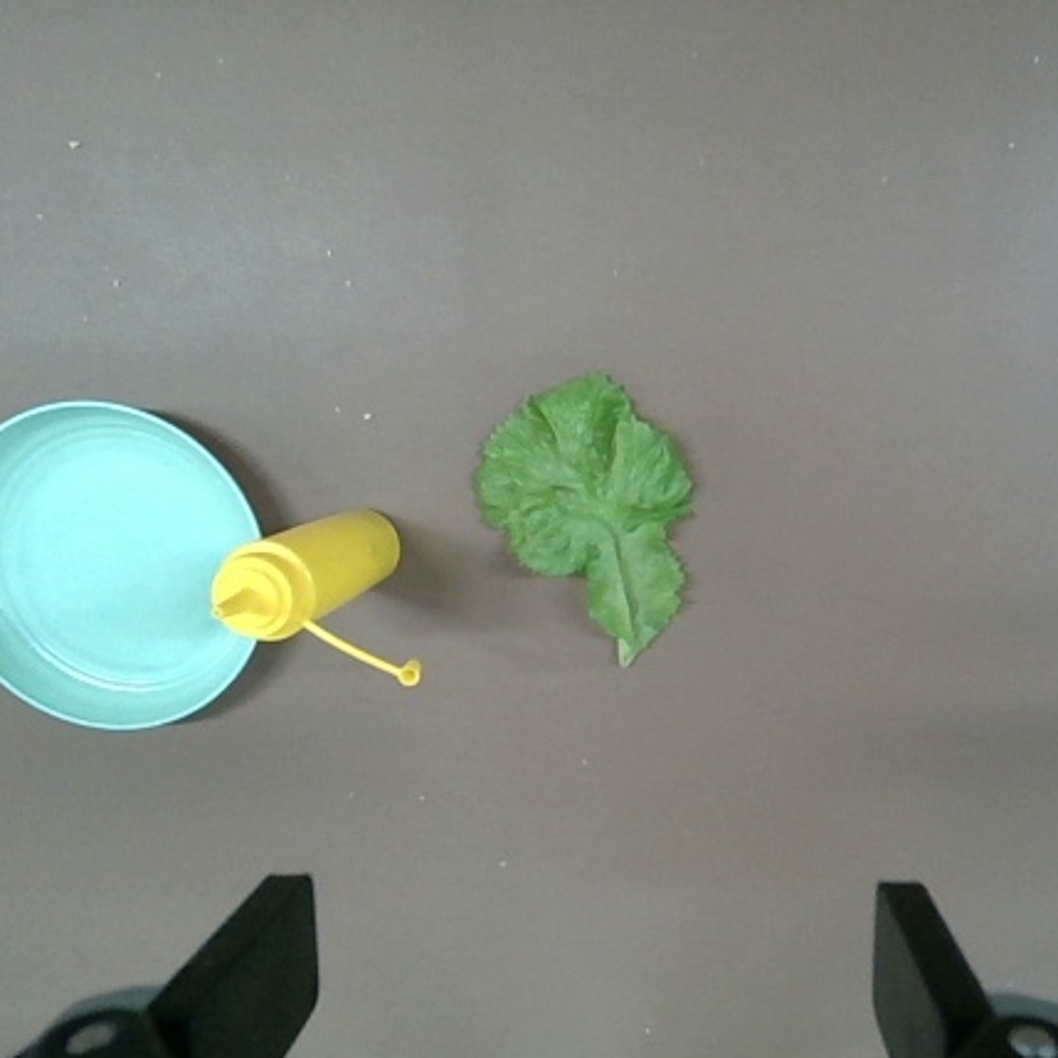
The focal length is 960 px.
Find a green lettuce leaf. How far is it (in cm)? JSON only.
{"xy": [580, 479], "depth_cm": 55.7}
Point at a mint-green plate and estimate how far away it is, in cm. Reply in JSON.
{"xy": [87, 521], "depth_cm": 57.6}
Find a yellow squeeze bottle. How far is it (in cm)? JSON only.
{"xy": [279, 583], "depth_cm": 43.0}
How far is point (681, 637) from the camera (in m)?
0.584
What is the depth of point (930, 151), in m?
0.531
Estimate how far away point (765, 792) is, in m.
0.599
